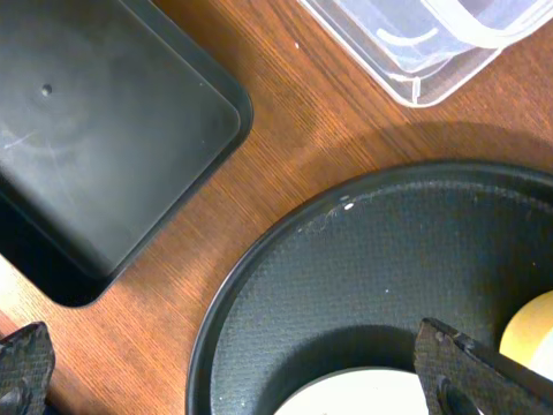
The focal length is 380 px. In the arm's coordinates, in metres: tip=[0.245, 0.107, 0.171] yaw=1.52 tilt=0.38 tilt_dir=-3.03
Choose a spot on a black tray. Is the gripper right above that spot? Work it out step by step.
Black tray: pixel (441, 241)
Going straight down, the gripper lands at: (252, 234)
Gap right in the image ~ 0.135 m
Gap up in the image ~ -0.003 m
Image right, in the arm's axes = (cos(yaw), sin(yaw)) = (cos(1.52), sin(1.52)) = (0.051, 0.999)
Image up, in the arm's axes = (-sin(yaw), cos(yaw)) = (-0.999, 0.051)
Move = gap right * image right + gap up * image up = 0.135 * (0.051, 0.999) + (-0.003) * (-0.999, 0.051) = (0.010, 0.135) m
Goal = tip + move = (0.245, 0.107) + (0.010, 0.135) = (0.255, 0.242) m
Length of the move = sqrt(0.010**2 + 0.135**2) = 0.135 m
Lined up (within 0.02 m)? 0.135 >= 0.02, so no
